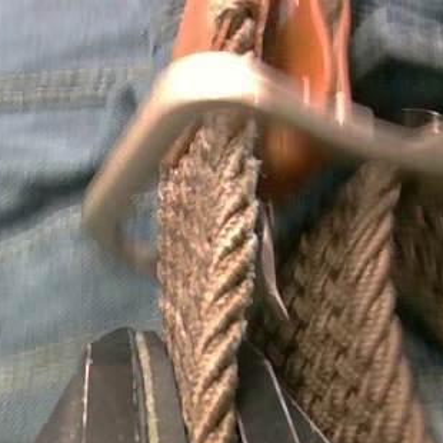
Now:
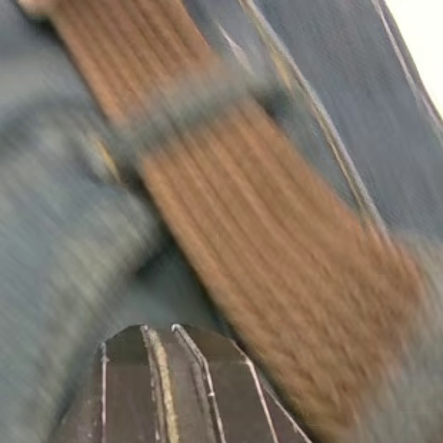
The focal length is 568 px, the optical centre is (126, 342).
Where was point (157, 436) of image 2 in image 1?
moved
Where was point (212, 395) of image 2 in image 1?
moved
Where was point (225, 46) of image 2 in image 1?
out of view
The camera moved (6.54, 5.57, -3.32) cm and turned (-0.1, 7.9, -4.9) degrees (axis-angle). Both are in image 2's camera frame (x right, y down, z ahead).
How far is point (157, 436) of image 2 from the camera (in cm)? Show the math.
Same point in image 1: it moved, so can't triangulate
Estimated depth ≈ 6.3 cm
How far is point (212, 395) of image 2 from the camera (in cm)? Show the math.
Same point in image 1: it moved, so can't triangulate
Estimated depth ≈ 6.8 cm
